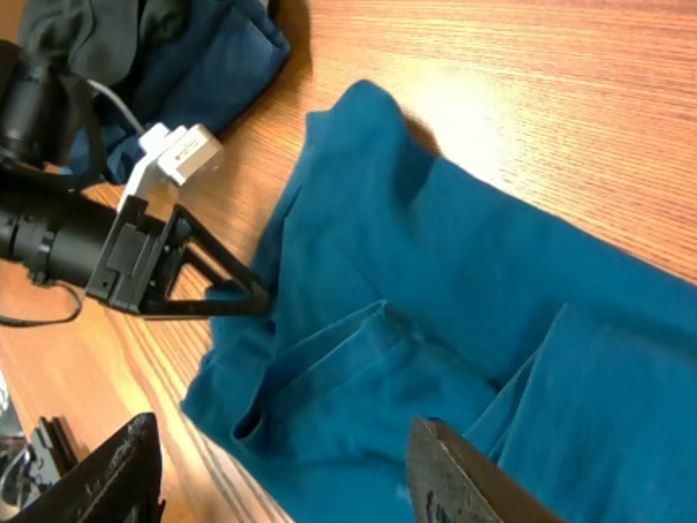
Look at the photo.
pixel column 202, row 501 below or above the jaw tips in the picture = below
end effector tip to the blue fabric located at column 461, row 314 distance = 8 in
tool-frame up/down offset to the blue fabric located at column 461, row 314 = down: 3 in
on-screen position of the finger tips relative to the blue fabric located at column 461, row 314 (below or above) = below
